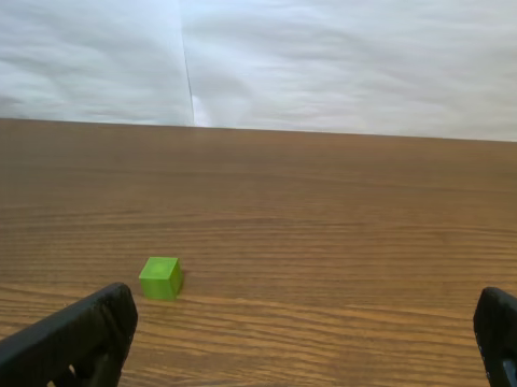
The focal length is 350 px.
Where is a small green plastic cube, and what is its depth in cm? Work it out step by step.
Location: (162, 274)
Opposite edges: (139, 278), (182, 278)
Size in the image = 182 - 139 = 43 px
Physical size ≈ 3.6 cm
Depth = focal length · physical size / size in the image = 350 · 3.6 / 43 = 29.3 cm
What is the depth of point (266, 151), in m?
0.574
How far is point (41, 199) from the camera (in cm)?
44.3
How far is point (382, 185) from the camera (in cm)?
48.8
